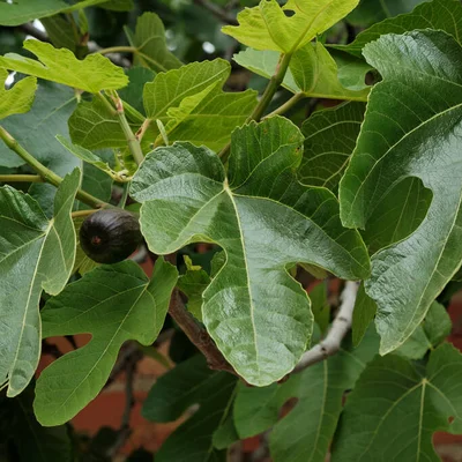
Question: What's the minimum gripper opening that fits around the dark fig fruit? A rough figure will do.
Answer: 4 centimeters.

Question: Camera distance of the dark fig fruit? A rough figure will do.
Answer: 88 centimeters.

